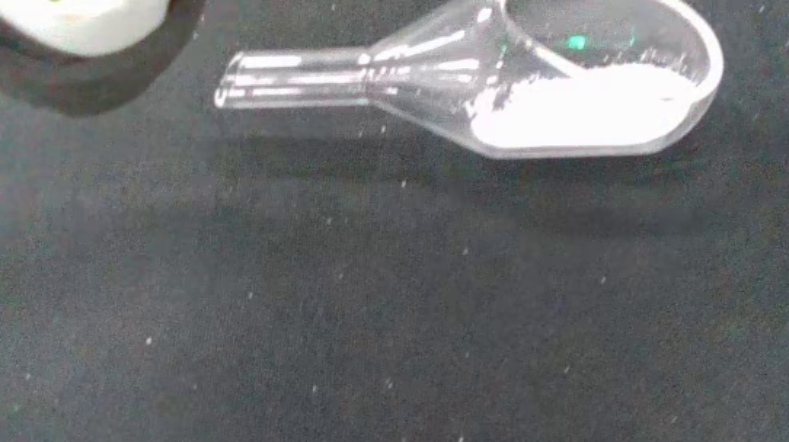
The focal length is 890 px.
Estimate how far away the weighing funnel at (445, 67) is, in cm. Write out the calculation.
True size ≈ 10.4 cm
Edge pixels: (226, 67), (724, 67)
Apparent size = 724 − 226 = 498 px
Distance = focal length × true size / apparent size = 890 × 10.4 / 498 = 18.6 cm
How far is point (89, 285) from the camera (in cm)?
18.7
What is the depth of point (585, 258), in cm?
17.8
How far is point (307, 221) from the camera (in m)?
0.190
